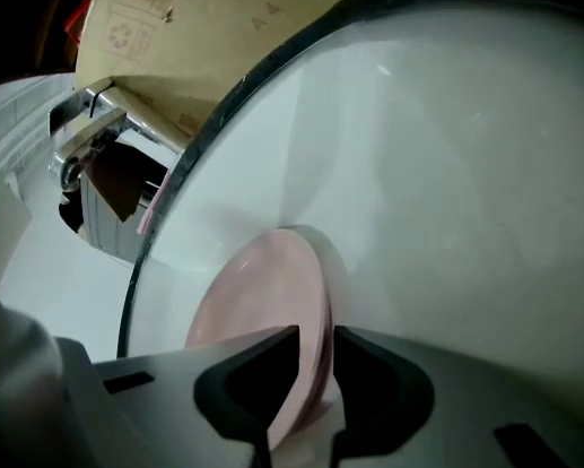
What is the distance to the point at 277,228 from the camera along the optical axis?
225mm

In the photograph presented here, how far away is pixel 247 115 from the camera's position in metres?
0.131

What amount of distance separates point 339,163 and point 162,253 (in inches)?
13.16

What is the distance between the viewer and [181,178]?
17.4 centimetres

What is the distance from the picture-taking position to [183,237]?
0.252m

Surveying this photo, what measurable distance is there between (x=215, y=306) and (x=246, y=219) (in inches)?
4.85

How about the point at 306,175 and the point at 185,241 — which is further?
the point at 185,241

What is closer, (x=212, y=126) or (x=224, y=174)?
(x=212, y=126)

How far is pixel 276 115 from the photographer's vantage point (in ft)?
0.428

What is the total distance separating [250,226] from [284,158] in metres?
0.104

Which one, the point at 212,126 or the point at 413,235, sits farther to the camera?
the point at 212,126

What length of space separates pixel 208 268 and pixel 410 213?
335 mm

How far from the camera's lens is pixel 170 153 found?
19.3 cm

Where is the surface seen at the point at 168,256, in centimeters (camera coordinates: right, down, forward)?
(-23.4, 3.8, 29.2)

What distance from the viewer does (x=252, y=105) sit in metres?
0.124

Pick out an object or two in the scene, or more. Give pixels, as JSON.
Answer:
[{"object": "pink plate", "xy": [259, 327]}]

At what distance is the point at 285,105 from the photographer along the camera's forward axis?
0.123 m

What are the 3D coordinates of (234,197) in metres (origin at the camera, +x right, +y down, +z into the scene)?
(-0.068, -0.043, 0.197)
